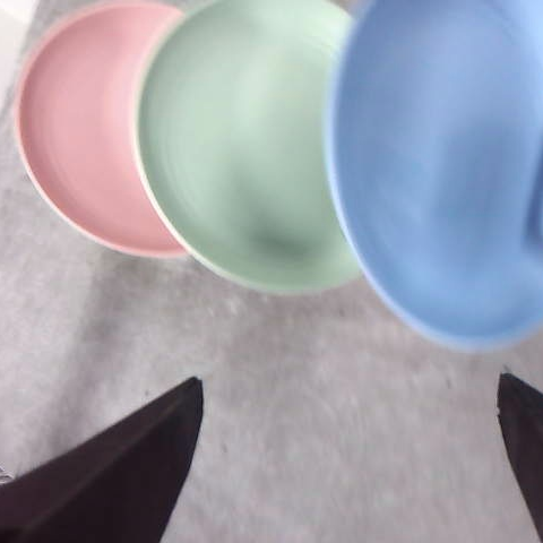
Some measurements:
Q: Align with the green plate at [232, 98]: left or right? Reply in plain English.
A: Pretty sure it's left.
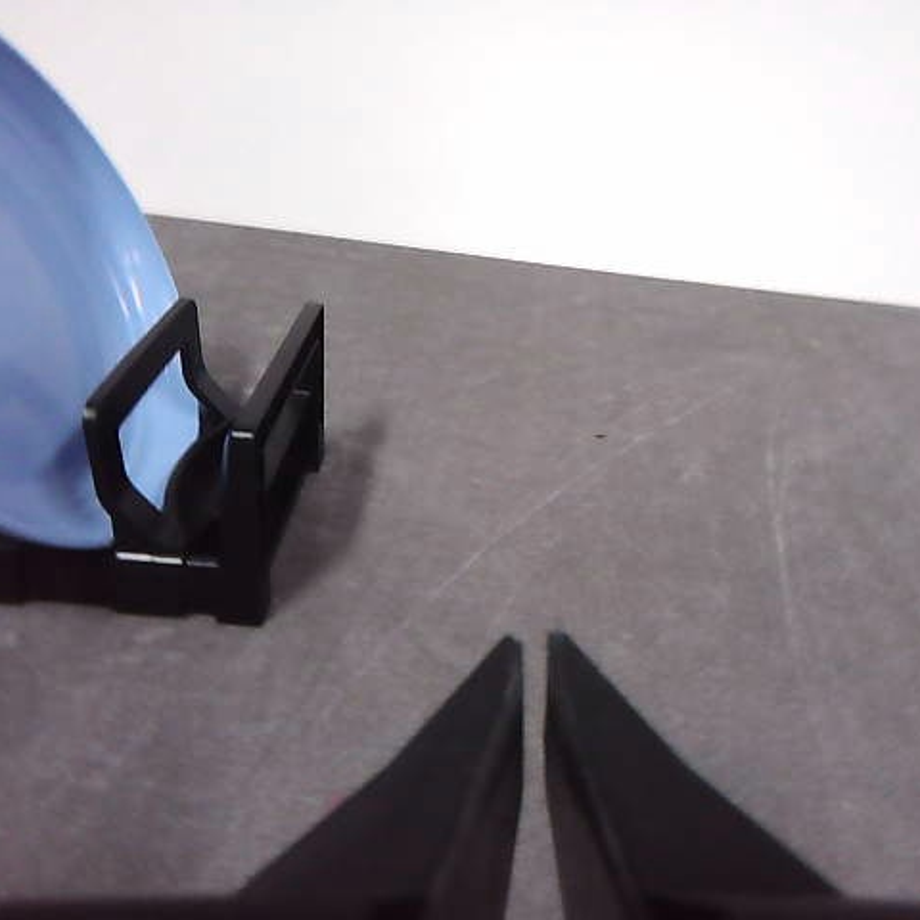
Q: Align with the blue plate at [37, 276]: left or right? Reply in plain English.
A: Pretty sure it's left.
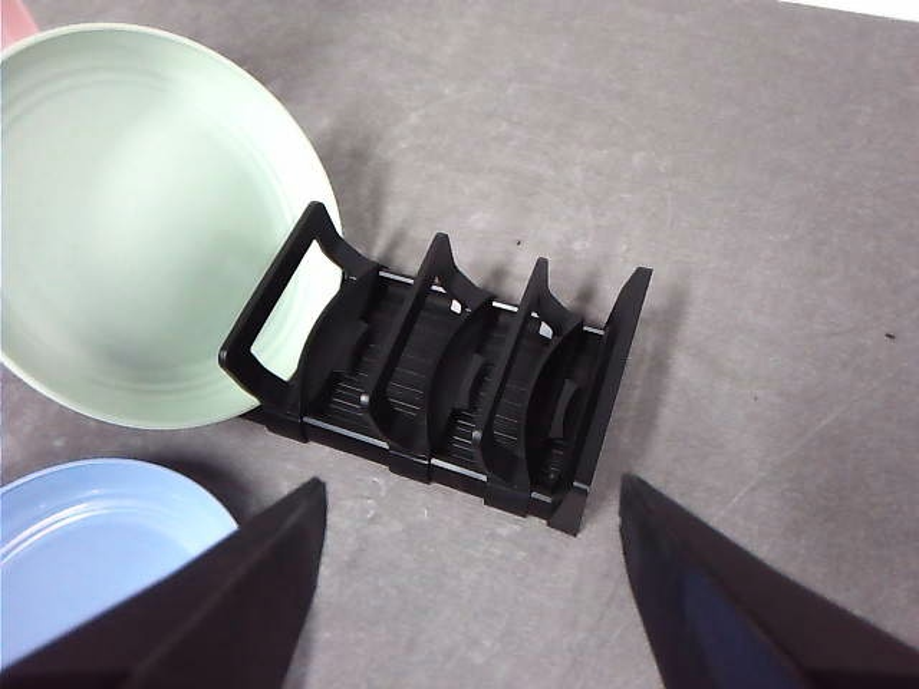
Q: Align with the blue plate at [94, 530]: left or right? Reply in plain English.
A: Pretty sure it's left.
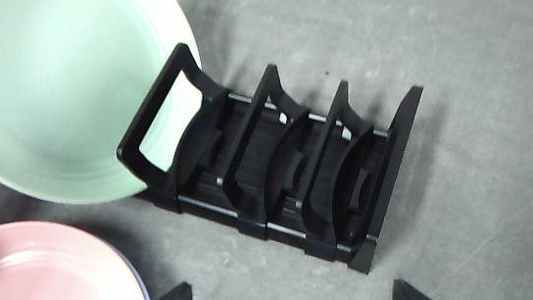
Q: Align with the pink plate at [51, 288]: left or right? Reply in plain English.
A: Pretty sure it's left.
